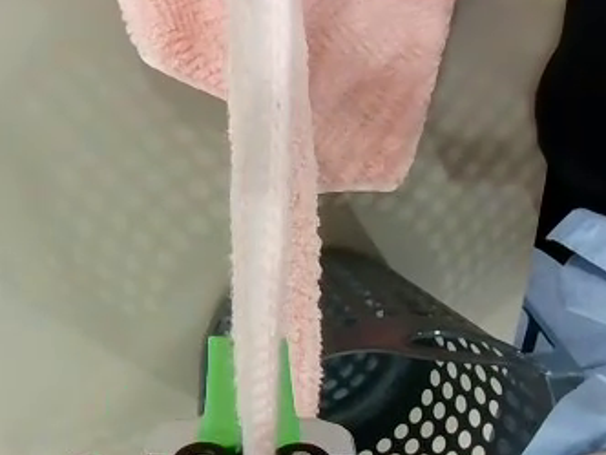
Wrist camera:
* **farther from lens, pixel 371,419 or pixel 104,271:** Pixel 371,419.
* **pixel 134,265 camera distance:** 50.6 centimetres.
* **front-most of pixel 464,141, pixel 57,141:** Pixel 57,141.
* **distance pixel 28,340 to pixel 104,271:** 9.1 centimetres.
* **pixel 347,44 distance to camera:** 48.9 centimetres.
* **range to pixel 28,340:** 50.5 centimetres.
